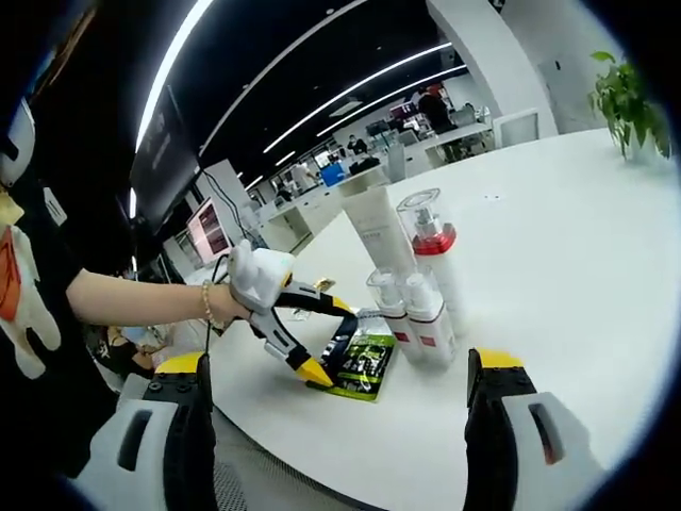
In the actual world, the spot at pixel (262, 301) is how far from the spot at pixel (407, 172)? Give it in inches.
87.9in
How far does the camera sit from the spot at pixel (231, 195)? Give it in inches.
175.6in
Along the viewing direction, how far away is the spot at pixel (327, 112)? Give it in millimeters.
4988mm
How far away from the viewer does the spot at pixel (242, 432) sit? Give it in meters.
0.242m
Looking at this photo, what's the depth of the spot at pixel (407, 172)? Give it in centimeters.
212.9cm
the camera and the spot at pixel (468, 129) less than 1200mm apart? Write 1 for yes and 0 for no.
0
